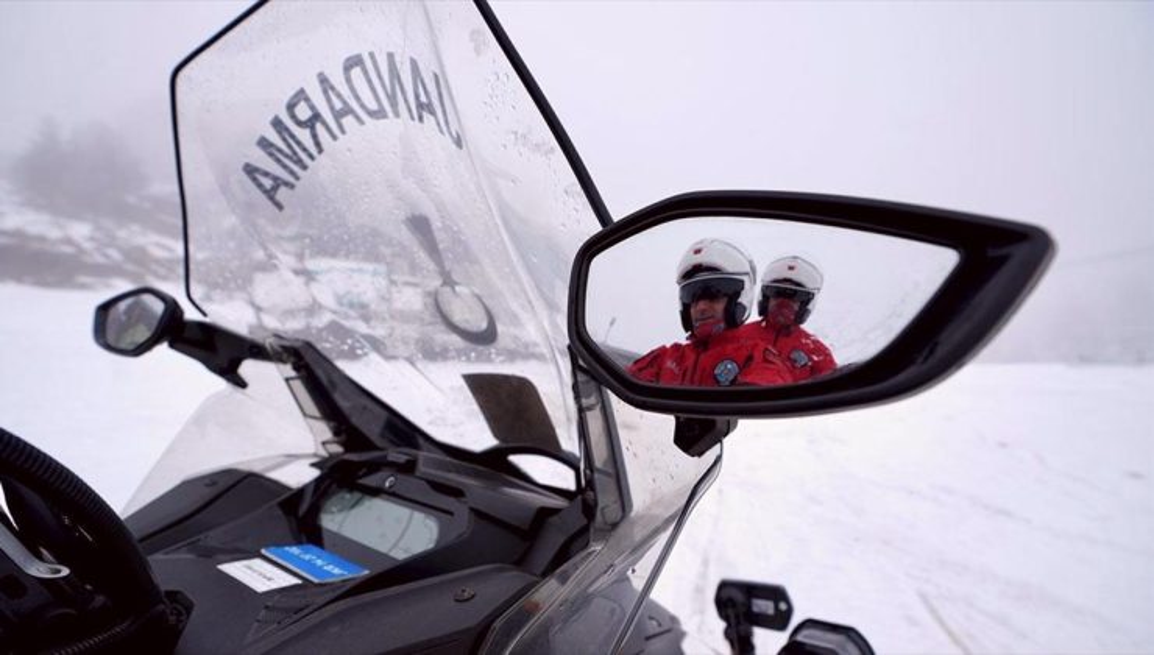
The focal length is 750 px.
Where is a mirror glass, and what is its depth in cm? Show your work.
Position in the image: (753, 298)
Edges: (585, 311), (944, 279)
Size in the image = √((944 − 585)² + (311 − 279)²) = 360 px
Actual size ≈ 18.1 cm
Distance = focal length × actual size ÷ size in the image = 750 × 18.1 ÷ 360 = 37.7 cm
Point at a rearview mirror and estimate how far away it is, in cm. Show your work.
Position in the image: (789, 300)
Edges: (569, 323), (1037, 276)
Size in the image = √((1037 − 569)² + (323 − 276)²) = 470 px
Actual size ≈ 22.8 cm
Distance = focal length × actual size ÷ size in the image = 750 × 22.8 ÷ 470 = 36.4 cm
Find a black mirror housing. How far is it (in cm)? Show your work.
Position in the image: (878, 375)
Edges: (569, 332), (1037, 276)
Size in the image = √((1037 − 569)² + (332 − 276)²) = 471 px
Actual size ≈ 20.0 cm
Distance = focal length × actual size ÷ size in the image = 750 × 20.0 ÷ 471 = 31.8 cm
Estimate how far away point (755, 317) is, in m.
0.376
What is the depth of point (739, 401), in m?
0.355
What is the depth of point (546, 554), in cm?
53.3
